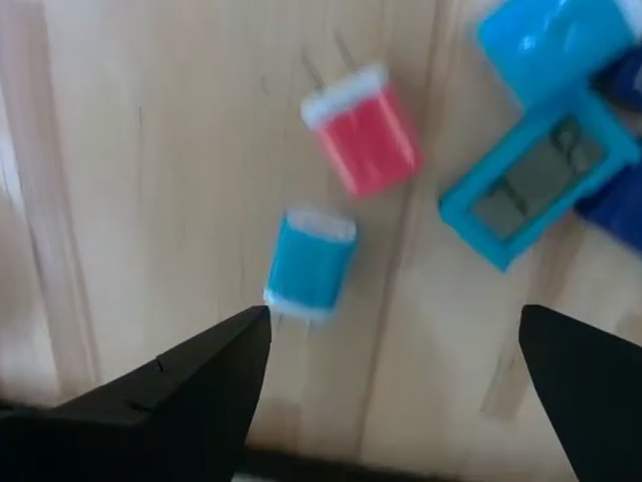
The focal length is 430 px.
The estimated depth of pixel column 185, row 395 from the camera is 6.7cm.
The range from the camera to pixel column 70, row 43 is 17.1cm.
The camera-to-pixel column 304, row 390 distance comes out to 21.7cm.
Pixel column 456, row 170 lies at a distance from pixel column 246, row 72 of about 8.6cm.
